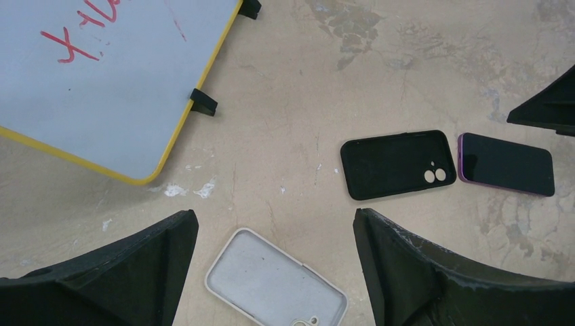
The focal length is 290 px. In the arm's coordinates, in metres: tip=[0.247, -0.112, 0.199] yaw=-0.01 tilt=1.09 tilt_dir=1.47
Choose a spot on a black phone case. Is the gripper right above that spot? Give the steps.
Black phone case: pixel (386, 161)
Going straight down, the gripper lands at: (254, 229)
Offset right in the image ≈ 0.164 m
Offset up in the image ≈ 0.087 m
Image right, in the arm's axes = (cos(yaw), sin(yaw)) = (cos(-0.01), sin(-0.01)) = (1.000, -0.010)
Image up, in the arm's axes = (-sin(yaw), cos(yaw)) = (0.010, 1.000)
Move = offset right × image right + offset up × image up = 0.164 × (1.000, -0.010) + 0.087 × (0.010, 1.000) = (0.165, 0.085) m
Target = tip + move = (0.247, -0.112) + (0.165, 0.085) = (0.412, -0.027) m
Length of the move = √(0.165² + 0.085²) = 0.186 m
Lined up (within 0.02 m)? 0.186 ≥ 0.02, so no
